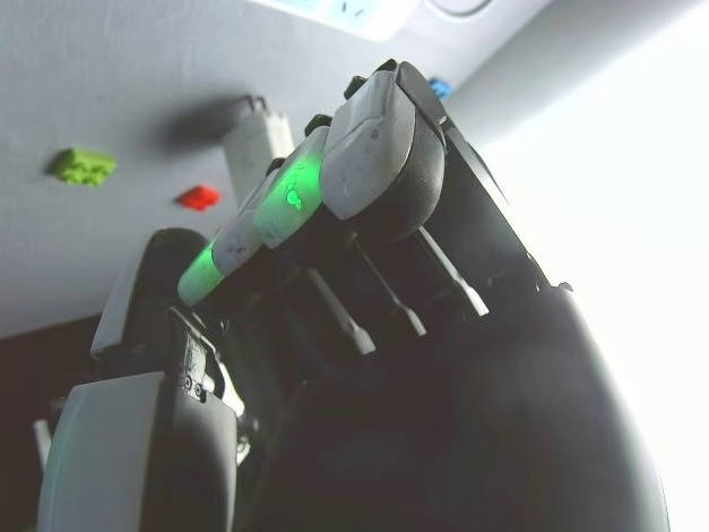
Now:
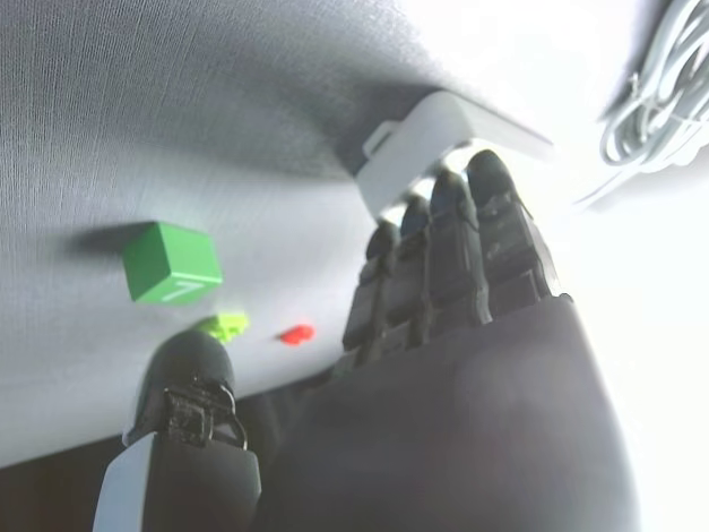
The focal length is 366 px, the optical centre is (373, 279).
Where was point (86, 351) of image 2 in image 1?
out of view
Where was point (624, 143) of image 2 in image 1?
out of view
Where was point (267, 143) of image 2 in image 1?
out of view
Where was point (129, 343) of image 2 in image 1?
out of view
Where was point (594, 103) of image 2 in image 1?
out of view
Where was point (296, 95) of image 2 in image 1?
out of view
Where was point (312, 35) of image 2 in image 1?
out of view
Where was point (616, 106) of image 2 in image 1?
out of view
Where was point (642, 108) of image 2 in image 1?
out of view
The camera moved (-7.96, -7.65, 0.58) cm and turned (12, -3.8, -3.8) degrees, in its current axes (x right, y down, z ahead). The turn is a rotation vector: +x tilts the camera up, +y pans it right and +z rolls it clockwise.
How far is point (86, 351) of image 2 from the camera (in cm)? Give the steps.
Match in image 1: out of view, so can't triangulate
Depth by eye ≈ 26.2 cm
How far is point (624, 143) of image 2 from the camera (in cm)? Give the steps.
Match in image 1: out of view, so can't triangulate
Depth by eye ≈ 26.9 cm
